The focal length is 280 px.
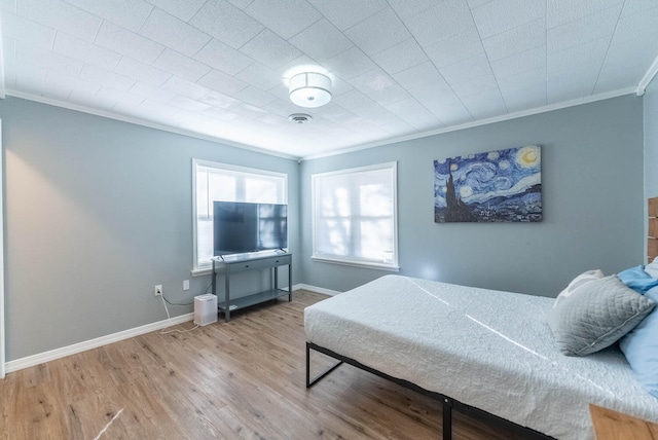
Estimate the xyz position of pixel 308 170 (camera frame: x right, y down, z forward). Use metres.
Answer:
(-0.36, -0.89, 4.92)

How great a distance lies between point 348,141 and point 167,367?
3.36m

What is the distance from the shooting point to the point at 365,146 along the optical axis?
13.8 ft

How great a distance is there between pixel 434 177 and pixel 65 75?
3724 millimetres

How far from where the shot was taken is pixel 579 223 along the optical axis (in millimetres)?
2691

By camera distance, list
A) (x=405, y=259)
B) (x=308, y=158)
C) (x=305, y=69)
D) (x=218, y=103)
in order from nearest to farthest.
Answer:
(x=305, y=69) → (x=218, y=103) → (x=405, y=259) → (x=308, y=158)

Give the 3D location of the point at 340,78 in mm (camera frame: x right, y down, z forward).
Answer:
(95, -1137, 2221)

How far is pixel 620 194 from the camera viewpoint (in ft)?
8.22

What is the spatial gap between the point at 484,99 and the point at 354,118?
1.29 metres

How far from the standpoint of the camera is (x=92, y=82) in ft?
7.44

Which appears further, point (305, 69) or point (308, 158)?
point (308, 158)

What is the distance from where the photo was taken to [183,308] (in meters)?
3.49

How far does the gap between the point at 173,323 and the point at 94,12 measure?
3098 millimetres

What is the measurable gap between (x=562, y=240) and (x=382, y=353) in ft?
7.66

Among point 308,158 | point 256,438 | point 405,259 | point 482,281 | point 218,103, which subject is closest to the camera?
point 256,438

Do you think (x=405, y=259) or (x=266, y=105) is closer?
(x=266, y=105)

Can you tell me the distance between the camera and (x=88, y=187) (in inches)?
110

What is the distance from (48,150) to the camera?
2.56 meters

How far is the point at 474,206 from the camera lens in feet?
10.6

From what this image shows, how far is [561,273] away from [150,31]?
3.96 m

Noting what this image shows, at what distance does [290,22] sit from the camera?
5.21 ft

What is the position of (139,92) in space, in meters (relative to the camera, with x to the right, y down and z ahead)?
(-1.67, -1.13, 2.43)
